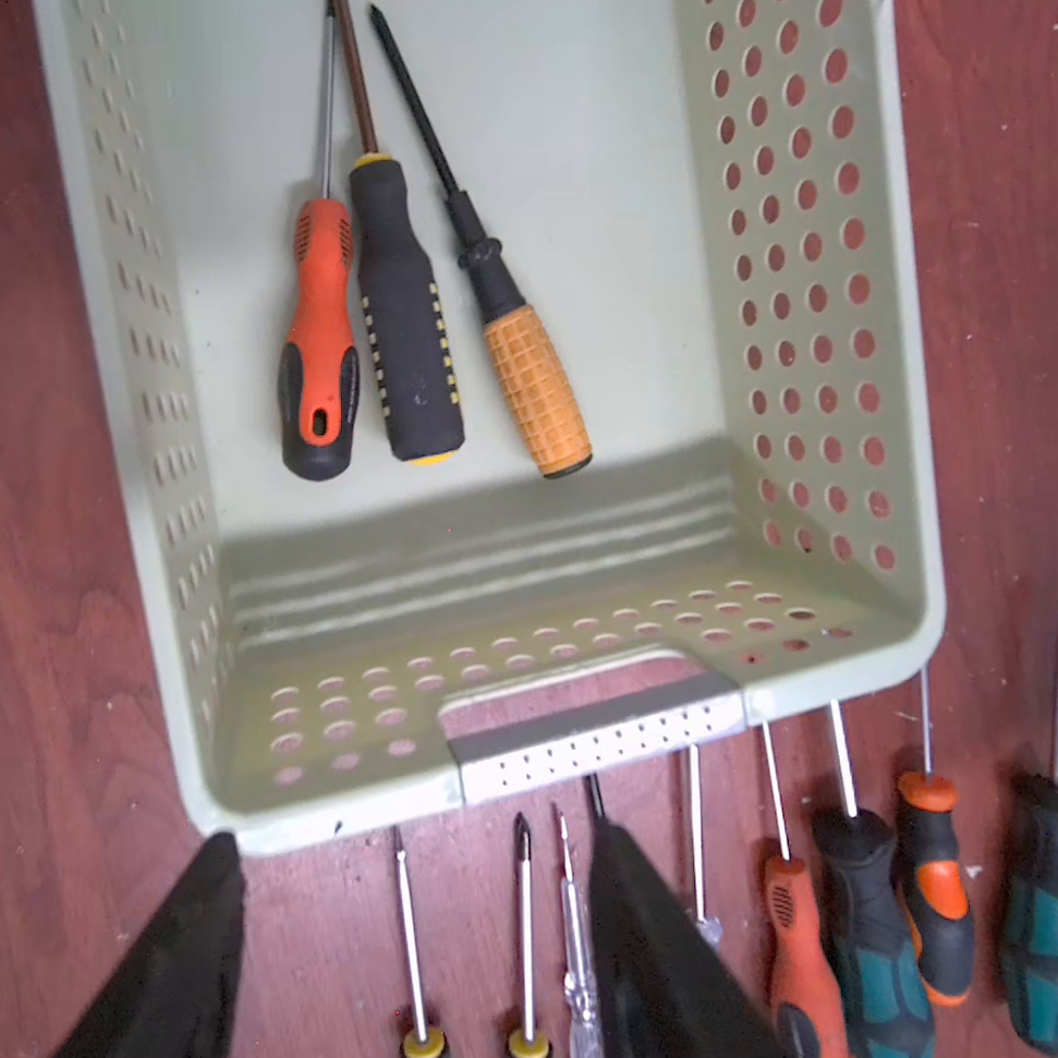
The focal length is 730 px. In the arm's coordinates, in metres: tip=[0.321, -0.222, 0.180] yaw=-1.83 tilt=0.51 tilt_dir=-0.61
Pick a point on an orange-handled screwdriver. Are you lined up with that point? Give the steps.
Orange-handled screwdriver: at (805, 1006)
Going straight down, the gripper lands at: (340, 583)
Offset right in the picture ≈ 0.175 m
Offset up in the picture ≈ -0.155 m
Picture right, in the arm's axes = (cos(yaw), sin(yaw)) = (cos(-1.83), sin(-1.83)) = (-0.256, -0.967)
Picture up, in the arm's axes = (-sin(yaw), cos(yaw)) = (0.967, -0.256)
Move = offset right · picture right + offset up · picture up = 0.175 · (-0.256, -0.967) + (-0.155) · (0.967, -0.256) = (-0.195, -0.130) m
New position = tip + move = (0.321, -0.222) + (-0.195, -0.130) = (0.126, -0.352) m
Distance to move = √((-0.195)² + (-0.130)²) = 0.234 m
Lined up (within 0.02 m)? 0.234 ≥ 0.02, so no
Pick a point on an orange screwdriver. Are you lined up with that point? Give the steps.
Orange screwdriver: at (319, 356)
Going straight down, the gripper lands at: (340, 583)
Offset right in the picture ≈ -0.008 m
Offset up in the picture ≈ 0.072 m
Picture right, in the arm's axes = (cos(yaw), sin(yaw)) = (cos(-1.83), sin(-1.83)) = (-0.256, -0.967)
Picture up, in the arm's axes = (-sin(yaw), cos(yaw)) = (0.967, -0.256)
Move = offset right · picture right + offset up · picture up = -0.008 · (-0.256, -0.967) + 0.072 · (0.967, -0.256) = (0.072, -0.011) m
New position = tip + move = (0.321, -0.222) + (0.072, -0.011) = (0.393, -0.233) m
Distance to move = √(0.072² + (-0.011)²) = 0.073 m
Lined up (within 0.02 m)? 0.073 ≥ 0.02, so no
